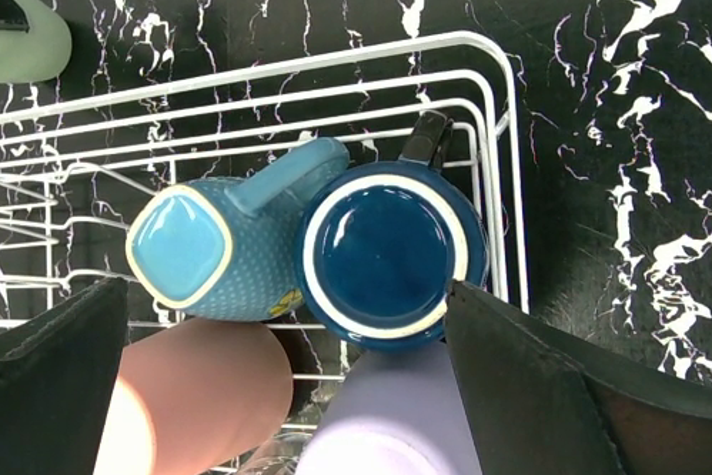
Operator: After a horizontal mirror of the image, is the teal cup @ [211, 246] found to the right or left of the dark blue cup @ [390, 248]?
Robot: right
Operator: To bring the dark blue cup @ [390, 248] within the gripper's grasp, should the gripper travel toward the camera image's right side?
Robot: yes
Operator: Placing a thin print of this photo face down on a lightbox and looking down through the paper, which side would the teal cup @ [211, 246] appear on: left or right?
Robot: right
